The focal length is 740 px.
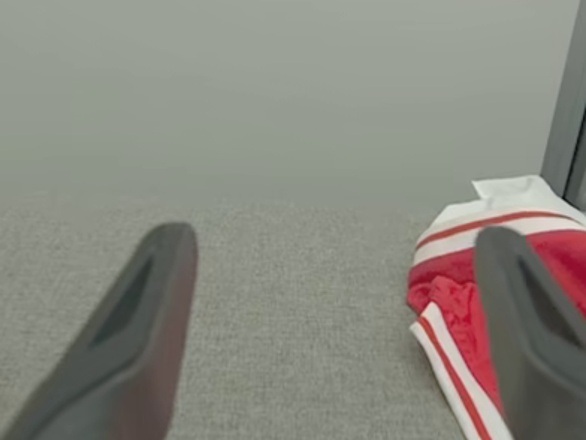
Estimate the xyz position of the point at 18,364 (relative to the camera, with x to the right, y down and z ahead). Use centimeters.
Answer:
(-10.1, 5.4, 28.1)

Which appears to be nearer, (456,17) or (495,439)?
(495,439)

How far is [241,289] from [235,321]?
0.089 ft

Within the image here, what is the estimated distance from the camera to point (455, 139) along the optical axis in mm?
688

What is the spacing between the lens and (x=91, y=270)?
1.127 feet

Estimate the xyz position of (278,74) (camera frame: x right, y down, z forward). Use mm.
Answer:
(-13, -132, 664)

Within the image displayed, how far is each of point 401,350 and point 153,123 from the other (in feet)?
1.51

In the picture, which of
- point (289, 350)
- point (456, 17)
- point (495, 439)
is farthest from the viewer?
point (456, 17)

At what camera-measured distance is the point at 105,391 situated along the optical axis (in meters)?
0.08

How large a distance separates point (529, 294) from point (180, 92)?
0.61 meters

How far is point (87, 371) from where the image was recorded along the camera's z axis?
80mm

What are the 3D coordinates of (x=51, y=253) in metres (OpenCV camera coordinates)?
(-0.114, 0.016, 0.356)

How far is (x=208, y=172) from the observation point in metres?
0.72

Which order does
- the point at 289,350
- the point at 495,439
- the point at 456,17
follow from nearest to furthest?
1. the point at 495,439
2. the point at 289,350
3. the point at 456,17

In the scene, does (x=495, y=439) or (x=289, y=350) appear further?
(x=289, y=350)

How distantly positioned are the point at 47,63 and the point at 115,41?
0.07 meters

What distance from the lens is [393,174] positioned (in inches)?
27.88

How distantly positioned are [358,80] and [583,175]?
0.822ft

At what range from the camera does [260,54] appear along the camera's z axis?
0.66m

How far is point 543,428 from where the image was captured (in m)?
0.08

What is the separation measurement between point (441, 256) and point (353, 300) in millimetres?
43

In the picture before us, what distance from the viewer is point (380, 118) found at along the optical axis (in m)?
0.68
